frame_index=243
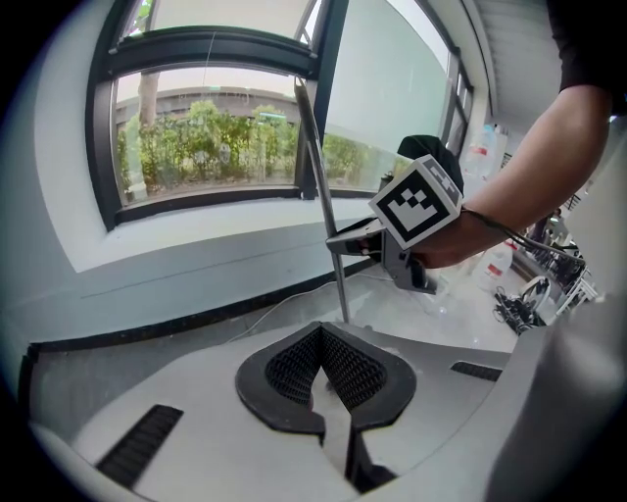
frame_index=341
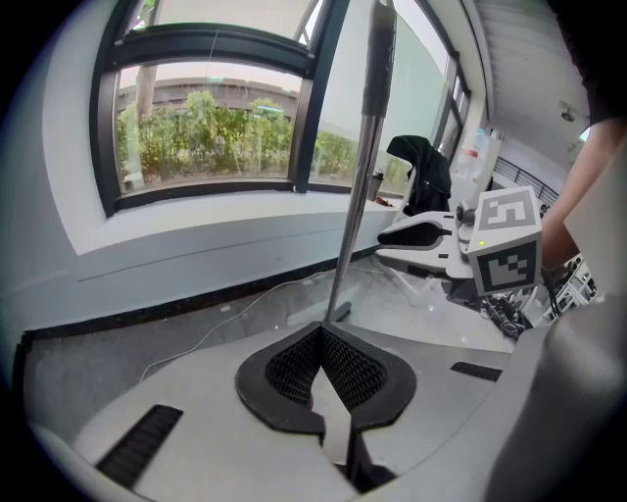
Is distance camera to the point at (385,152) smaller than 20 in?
No
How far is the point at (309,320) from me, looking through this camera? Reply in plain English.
I'd estimate 24 in.
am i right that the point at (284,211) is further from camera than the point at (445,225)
Yes
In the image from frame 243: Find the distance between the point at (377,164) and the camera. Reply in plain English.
The depth is 38 in.
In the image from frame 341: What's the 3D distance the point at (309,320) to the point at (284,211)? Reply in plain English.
Looks like 18 in.
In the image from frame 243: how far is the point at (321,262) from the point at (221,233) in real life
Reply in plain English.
About 16 in.
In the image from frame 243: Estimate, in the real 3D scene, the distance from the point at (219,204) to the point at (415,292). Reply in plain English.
The distance is about 45 in.
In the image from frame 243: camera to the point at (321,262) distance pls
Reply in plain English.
Roughly 26 in.
